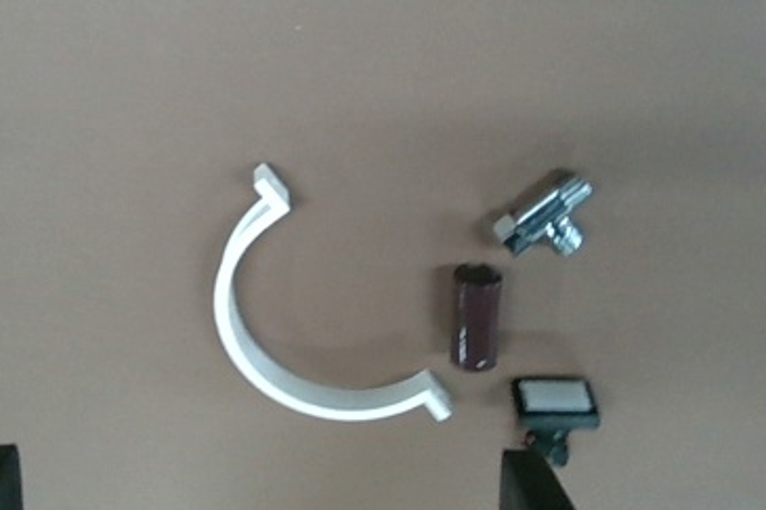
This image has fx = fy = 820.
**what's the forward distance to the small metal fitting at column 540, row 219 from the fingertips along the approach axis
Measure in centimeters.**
~31.0 cm

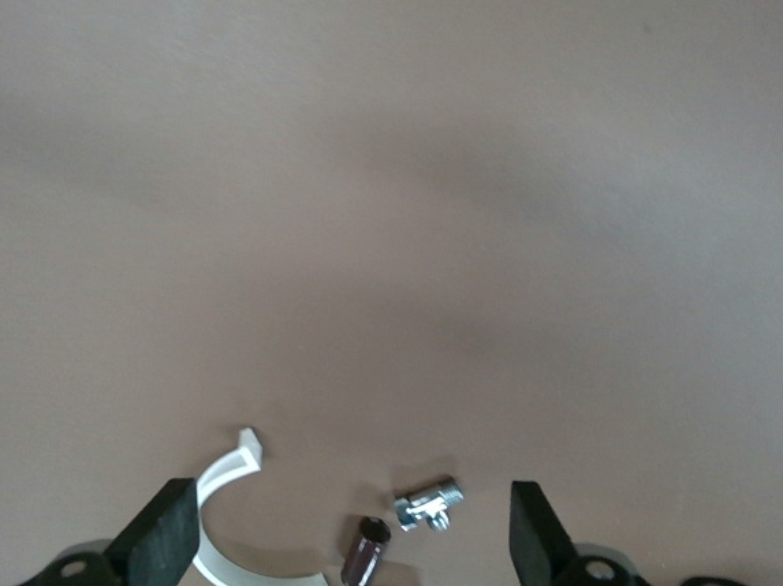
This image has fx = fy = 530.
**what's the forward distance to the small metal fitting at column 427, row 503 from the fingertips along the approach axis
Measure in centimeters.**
~27.8 cm

